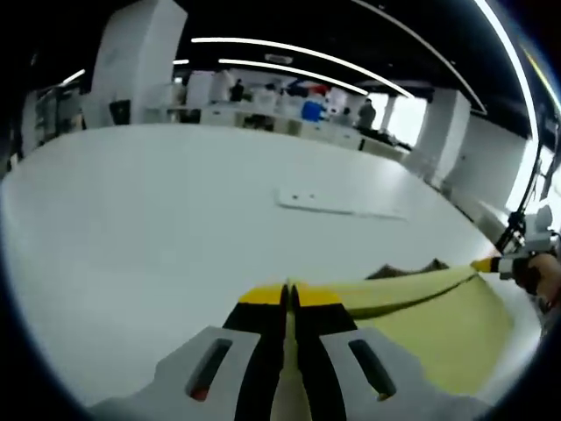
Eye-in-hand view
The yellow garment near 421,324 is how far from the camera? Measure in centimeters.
About 11.6 cm
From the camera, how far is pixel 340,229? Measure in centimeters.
About 25.3 cm
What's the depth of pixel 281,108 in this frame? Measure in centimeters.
About 202.3 cm
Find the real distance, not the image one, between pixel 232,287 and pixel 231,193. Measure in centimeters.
About 16.4 cm
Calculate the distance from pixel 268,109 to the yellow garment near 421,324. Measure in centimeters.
About 221.8 cm
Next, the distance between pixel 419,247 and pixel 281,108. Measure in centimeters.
About 219.2 cm
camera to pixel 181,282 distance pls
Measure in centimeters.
About 13.2 cm
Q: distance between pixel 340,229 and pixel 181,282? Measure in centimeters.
About 20.8 cm
